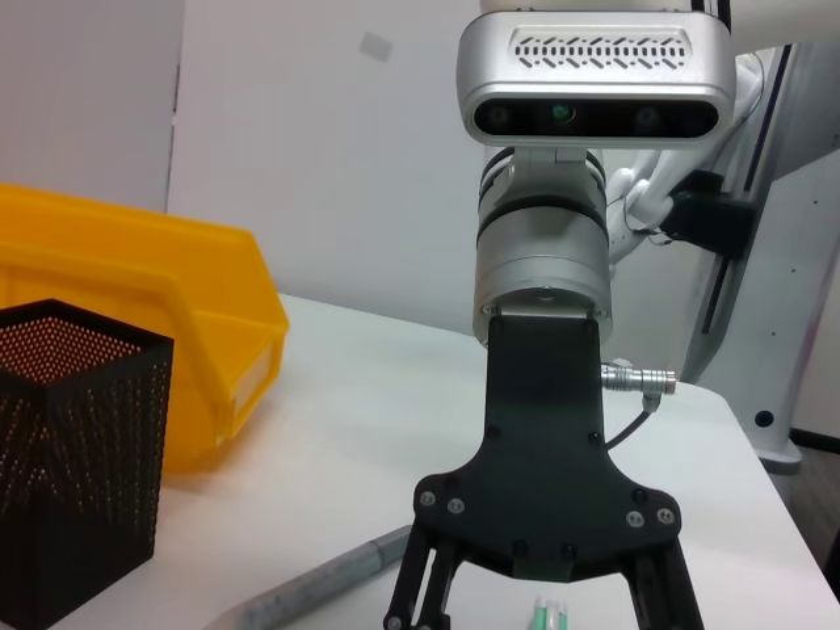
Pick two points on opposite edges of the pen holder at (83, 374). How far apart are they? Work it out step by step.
Real size ≈ 12.5 cm
Opposite edges: (86, 311), (86, 600)
Size in pixels = 600 − 311 = 289 px
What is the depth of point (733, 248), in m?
1.871
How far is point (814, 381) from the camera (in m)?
2.318
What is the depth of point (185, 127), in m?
0.823
